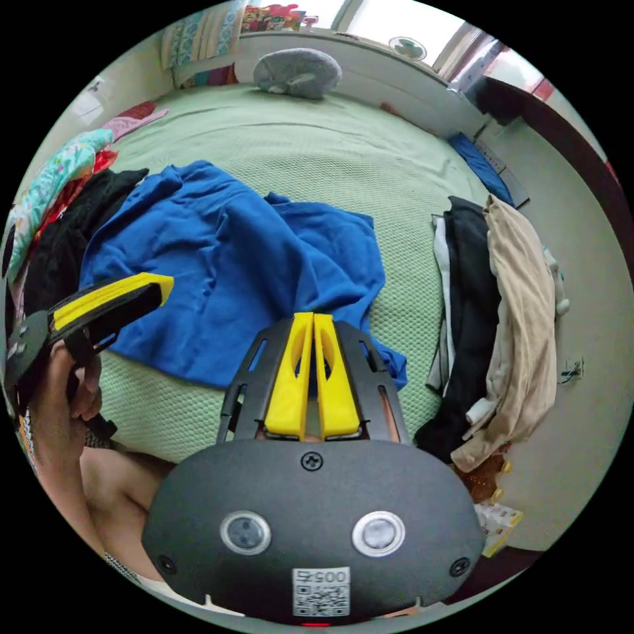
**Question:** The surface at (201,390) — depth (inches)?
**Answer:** Roughly 5.7in

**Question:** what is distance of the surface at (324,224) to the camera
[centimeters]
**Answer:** Roughly 20.2cm

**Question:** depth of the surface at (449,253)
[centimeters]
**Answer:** Roughly 20.8cm

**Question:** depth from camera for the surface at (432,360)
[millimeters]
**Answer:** Roughly 203mm

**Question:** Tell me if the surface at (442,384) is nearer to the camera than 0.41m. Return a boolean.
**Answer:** True

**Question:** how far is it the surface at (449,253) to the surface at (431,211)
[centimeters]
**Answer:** Roughly 14.0cm

